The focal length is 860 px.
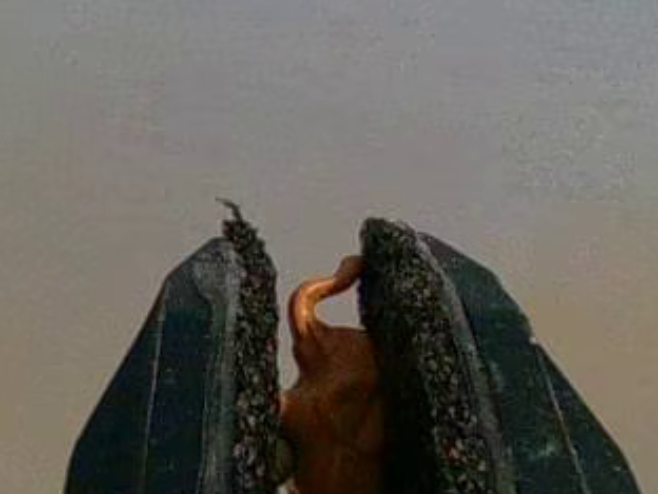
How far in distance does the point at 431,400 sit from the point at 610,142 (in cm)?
19.6

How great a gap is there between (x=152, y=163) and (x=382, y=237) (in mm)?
244

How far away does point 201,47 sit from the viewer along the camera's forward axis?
0.937 feet

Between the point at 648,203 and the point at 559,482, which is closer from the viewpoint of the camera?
the point at 559,482

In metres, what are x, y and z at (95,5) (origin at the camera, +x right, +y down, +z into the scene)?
(-0.082, -0.085, 0.289)

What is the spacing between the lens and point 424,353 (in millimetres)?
86

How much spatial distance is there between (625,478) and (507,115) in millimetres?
197

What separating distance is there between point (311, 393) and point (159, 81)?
0.225 metres

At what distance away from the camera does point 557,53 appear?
0.242m

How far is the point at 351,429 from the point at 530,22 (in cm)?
17.2

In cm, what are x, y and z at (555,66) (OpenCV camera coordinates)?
(6.3, -5.1, 24.5)

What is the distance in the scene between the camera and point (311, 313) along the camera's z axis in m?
0.113

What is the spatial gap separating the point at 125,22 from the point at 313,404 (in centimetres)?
22.5

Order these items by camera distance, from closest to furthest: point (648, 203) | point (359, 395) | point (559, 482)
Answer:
1. point (559, 482)
2. point (359, 395)
3. point (648, 203)

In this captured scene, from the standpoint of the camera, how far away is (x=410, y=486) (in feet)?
0.278

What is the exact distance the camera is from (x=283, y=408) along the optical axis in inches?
3.96

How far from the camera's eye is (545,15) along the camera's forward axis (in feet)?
0.770

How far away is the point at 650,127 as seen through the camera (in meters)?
0.249

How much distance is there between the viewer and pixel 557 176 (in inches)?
10.71

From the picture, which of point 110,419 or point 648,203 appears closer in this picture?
point 110,419

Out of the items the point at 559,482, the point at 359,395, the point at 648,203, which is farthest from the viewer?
the point at 648,203

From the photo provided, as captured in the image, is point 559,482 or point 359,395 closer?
point 559,482

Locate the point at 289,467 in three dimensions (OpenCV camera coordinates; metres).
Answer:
(-0.005, 0.024, 0.097)
